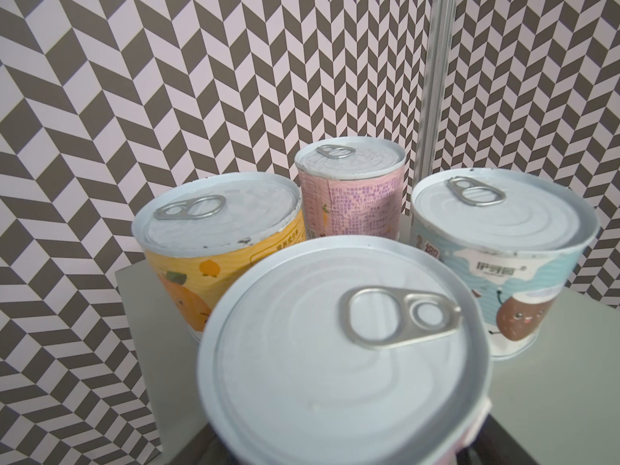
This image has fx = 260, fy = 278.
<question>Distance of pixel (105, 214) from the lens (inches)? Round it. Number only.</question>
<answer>12</answer>
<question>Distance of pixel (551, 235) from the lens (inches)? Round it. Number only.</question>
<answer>4</answer>
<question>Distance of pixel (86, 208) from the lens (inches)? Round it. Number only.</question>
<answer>11</answer>
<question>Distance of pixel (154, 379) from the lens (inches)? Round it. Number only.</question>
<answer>5</answer>
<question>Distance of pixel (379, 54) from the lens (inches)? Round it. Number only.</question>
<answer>17</answer>
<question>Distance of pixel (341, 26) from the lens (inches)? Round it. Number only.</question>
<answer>15</answer>
